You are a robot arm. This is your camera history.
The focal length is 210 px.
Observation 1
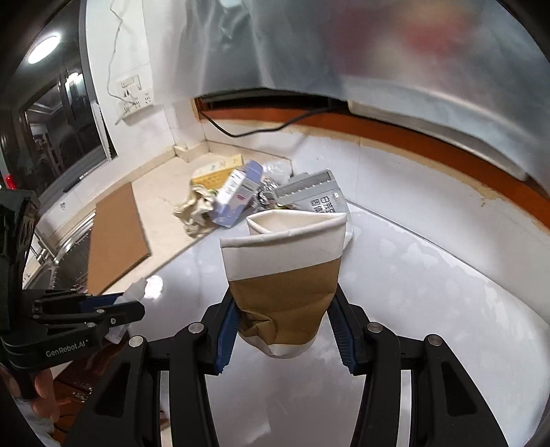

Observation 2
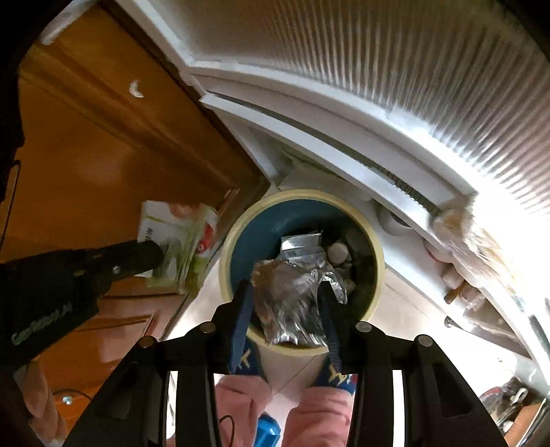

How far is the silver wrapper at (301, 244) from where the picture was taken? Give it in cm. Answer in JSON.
{"estimate_cm": 38.5}
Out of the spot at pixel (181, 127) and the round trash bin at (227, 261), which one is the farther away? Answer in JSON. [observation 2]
{"estimate": "round trash bin at (227, 261)"}
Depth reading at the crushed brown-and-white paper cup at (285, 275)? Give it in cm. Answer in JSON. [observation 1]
{"estimate_cm": 9.2}
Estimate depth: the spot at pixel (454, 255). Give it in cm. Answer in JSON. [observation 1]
{"estimate_cm": 22.7}
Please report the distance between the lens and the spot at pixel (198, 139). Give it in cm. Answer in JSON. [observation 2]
{"estimate_cm": 28.0}
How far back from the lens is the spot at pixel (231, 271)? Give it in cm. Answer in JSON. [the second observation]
{"estimate_cm": 32.4}
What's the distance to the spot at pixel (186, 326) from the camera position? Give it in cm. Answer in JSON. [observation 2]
{"estimate_cm": 55.3}
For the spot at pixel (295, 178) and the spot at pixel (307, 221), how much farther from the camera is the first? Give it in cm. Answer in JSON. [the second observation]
{"estimate_cm": 6.6}
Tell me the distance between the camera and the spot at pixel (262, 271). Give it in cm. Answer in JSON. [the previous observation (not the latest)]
{"estimate_cm": 9.1}
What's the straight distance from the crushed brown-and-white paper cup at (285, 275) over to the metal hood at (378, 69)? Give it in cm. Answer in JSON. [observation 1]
{"estimate_cm": 22.1}
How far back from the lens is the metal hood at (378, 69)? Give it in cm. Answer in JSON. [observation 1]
{"estimate_cm": 15.0}
